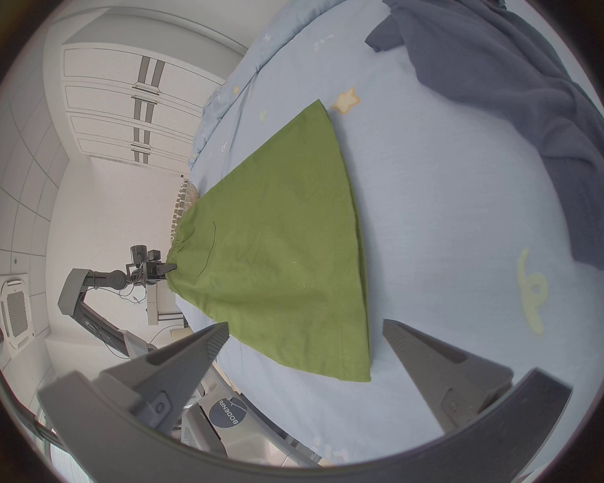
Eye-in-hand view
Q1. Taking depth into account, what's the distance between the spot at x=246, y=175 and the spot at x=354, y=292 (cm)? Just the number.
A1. 20.8

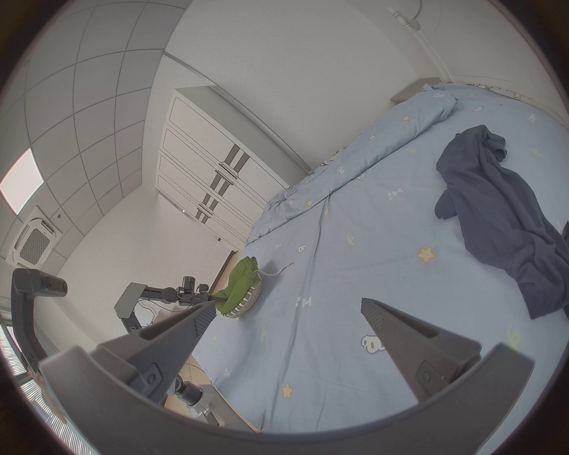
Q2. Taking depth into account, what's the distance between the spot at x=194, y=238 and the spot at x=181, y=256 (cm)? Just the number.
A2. 52.4

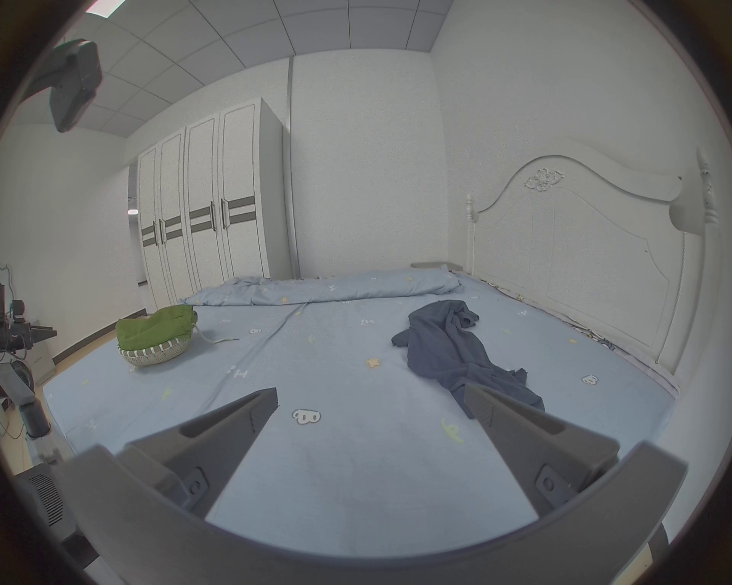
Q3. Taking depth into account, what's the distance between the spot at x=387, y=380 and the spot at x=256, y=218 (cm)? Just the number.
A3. 147.6

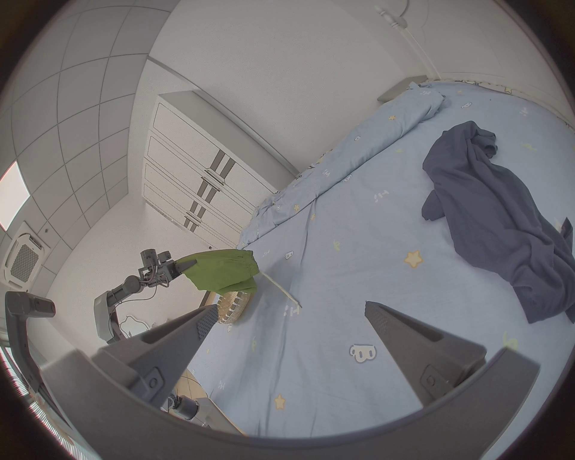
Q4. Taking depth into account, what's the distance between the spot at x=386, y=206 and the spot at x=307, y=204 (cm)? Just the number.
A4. 44.7

